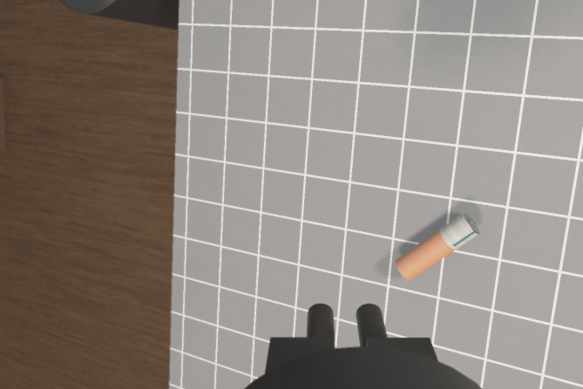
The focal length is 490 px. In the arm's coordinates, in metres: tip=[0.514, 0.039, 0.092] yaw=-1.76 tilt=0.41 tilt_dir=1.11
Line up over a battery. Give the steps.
Battery: at (437, 246)
Going straight down, the gripper lands at: (410, 231)
Gap right in the picture ≈ 0.018 m
Gap up in the picture ≈ -0.003 m
Picture right, in the arm's axes = (cos(yaw), sin(yaw)) = (cos(-1.76), sin(-1.76)) = (-0.188, -0.982)
Picture up, in the arm's axes = (-sin(yaw), cos(yaw)) = (0.982, -0.188)
Move = gap right × picture right + gap up × picture up = 0.018 × (-0.188, -0.982) + (-0.003) × (0.982, -0.188) = (-0.006, -0.017) m
Target = tip + move = (0.514, 0.039) + (-0.006, -0.017) = (0.508, 0.022) m
Distance to move = √((-0.006)² + (-0.017)²) = 0.018 m
Lined up to begin with (within 0.02 m)? 0.018 < 0.02, so yes
